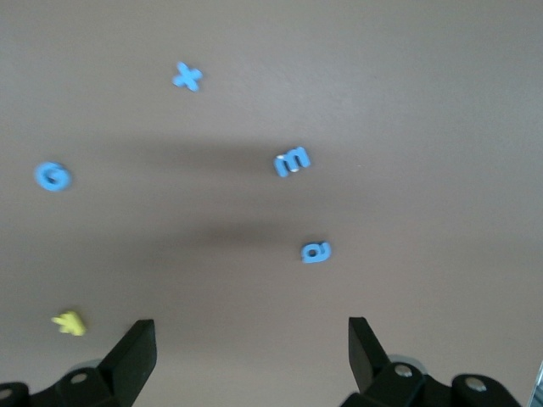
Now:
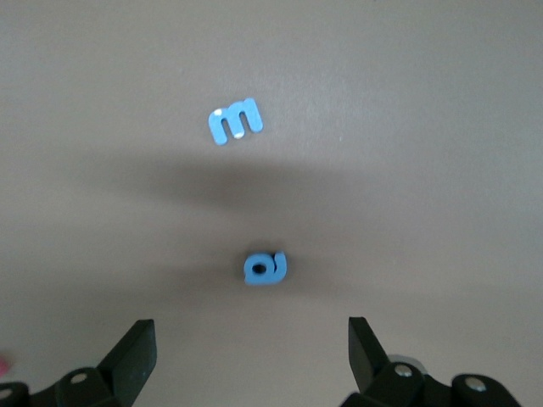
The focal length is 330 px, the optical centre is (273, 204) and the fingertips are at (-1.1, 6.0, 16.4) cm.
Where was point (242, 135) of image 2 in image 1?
[296, 170]
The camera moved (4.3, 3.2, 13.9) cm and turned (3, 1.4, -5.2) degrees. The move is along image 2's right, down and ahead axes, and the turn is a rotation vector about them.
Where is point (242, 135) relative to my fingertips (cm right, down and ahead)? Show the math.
Same point in image 1: (296, 170)
Lens distortion: small
Corrected for the turn = (296, 170) rotated by (-3, -1.4, 5.2) degrees = (290, 189)
Shift in y = 189 - 135 = 54 px
Pixels from centre = 189 - 204 = -15 px
Depth = (focal length × move down - pixels from centre × move ahead) / shift = (330 × 3.2 - (-15) × 13.9) / 54 = (1056 - (-208.5)) / 54 = 1264.5 / 54 = 23.4 cm
Right of the camera = (x - centre x) × depth / focal length = (242 - 273) × 23.4 / 330 = -2.2 cm
Down from the camera = (y - centre y) × depth / focal length = (135 - 204) × 23.4 / 330 = -4.9 cm
Offset = (right, down, depth) - fingertips = (-2.2, -4.9, 23.4) - (-1.1, 6.0, 16.4) = (-1.1, -10.9, 7.0) cm
Would the fingertips close on that exact spot? no
